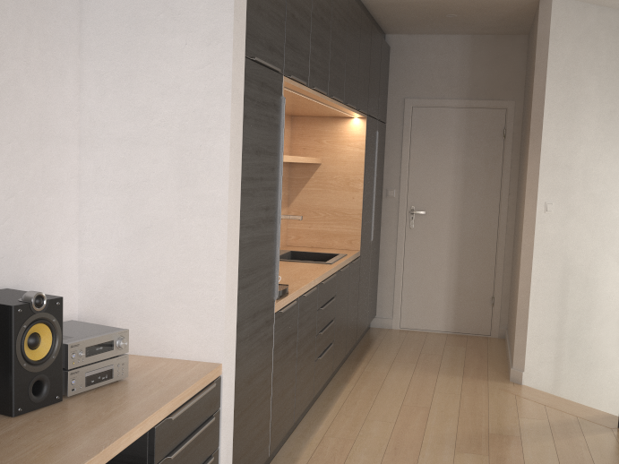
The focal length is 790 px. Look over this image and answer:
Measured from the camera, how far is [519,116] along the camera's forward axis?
7075mm

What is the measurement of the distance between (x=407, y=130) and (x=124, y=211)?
4.65 m

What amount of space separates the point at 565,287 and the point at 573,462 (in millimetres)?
1887

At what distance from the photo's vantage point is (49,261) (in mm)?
2854

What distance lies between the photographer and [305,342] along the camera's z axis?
14.4 ft

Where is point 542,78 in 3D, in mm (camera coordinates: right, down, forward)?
(1598, -1053, 5513)

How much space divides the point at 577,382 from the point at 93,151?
436cm

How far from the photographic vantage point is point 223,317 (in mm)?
2947

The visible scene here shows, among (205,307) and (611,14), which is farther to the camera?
(611,14)

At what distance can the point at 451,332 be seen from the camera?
7.34 meters

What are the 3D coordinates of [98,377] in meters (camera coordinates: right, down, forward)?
(-0.69, 0.47, 2.56)

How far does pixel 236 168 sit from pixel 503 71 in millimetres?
4689

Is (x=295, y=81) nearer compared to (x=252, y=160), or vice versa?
(x=252, y=160)

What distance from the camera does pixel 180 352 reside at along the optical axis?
3.00m

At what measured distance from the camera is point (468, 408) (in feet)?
16.5

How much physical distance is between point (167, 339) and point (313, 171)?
342 centimetres

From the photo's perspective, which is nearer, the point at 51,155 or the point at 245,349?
the point at 51,155

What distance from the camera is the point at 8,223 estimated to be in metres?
2.59

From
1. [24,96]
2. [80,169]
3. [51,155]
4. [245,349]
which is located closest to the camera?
[24,96]

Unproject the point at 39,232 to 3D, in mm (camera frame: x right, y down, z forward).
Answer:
(-948, 2, 2781)

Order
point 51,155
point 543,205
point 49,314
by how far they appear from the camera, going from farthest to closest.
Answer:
point 543,205 > point 51,155 > point 49,314

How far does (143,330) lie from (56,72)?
1.00 meters

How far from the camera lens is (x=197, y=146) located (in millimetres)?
2922
